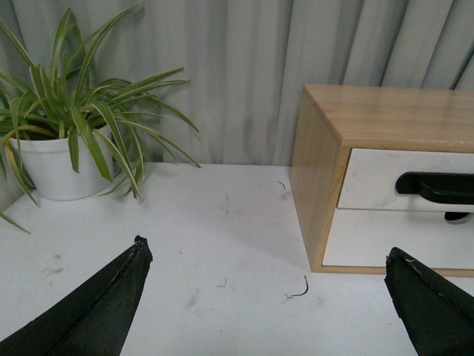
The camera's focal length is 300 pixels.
### Robot, how far forward along the approach axis is the drawer located at (374,170) from your fingertips? (in inches) Number only.
8.6

### Should the jaws be shifted right to match up with the drawer located at (374,170)? (Y/N)
Y

